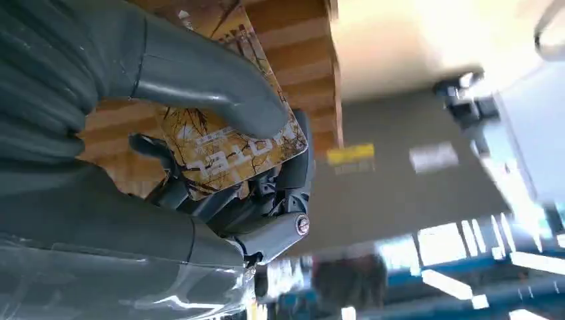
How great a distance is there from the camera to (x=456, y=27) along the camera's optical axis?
1.176ft

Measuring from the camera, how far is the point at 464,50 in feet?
1.381

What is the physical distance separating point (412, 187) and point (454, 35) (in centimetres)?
21.0

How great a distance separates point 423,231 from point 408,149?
0.133 m

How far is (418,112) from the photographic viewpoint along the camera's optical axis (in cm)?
49.1

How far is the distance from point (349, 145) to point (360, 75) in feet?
0.362

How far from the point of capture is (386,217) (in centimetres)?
39.9

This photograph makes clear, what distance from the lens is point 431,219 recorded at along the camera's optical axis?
0.390 m

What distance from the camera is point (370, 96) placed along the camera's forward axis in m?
0.516

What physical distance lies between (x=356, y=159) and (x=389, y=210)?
0.308 feet

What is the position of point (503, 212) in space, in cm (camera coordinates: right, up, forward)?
(29.6, -6.8, 38.4)

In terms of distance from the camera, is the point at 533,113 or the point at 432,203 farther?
the point at 533,113

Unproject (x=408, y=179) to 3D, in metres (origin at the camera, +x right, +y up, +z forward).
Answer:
(0.186, -0.026, 0.425)

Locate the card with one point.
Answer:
(230, 144)

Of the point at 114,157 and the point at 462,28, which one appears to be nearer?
the point at 114,157

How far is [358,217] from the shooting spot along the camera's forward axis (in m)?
0.404

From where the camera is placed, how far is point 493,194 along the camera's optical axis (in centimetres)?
39.8

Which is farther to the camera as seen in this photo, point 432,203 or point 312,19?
point 432,203
